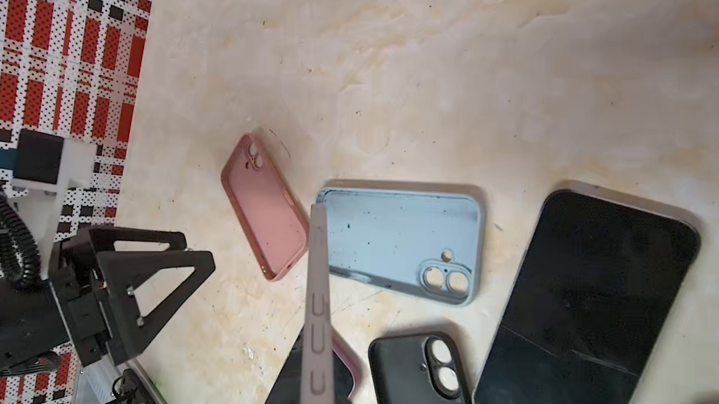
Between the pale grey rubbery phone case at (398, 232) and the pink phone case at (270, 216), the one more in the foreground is the pale grey rubbery phone case.
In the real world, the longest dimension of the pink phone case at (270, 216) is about 6.1 inches.
